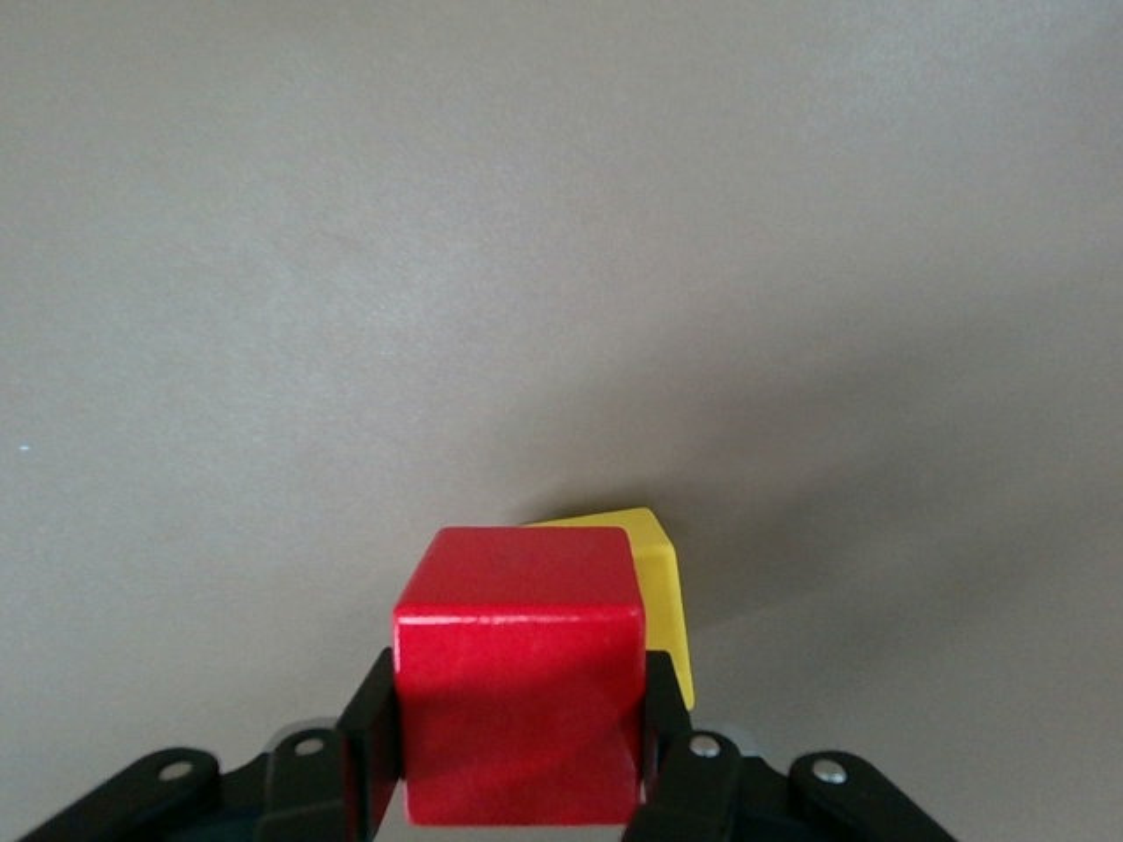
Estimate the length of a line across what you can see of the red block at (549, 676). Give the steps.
Real span ≈ 5.0 cm
Endpoints: (395, 676), (644, 676)
Span in the image = 644 - 395 = 249 px
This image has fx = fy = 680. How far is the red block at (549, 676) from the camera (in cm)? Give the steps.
Distance from the camera = focal length · real span / span in the image = 680 · 5.0 / 249 = 13.7 cm
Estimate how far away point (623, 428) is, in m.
0.23
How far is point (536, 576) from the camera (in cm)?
14.7
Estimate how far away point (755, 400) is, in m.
0.23
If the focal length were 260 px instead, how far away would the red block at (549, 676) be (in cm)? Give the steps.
Distance from the camera = focal length · real span / span in the image = 260 · 5.0 / 249 = 5.2 cm
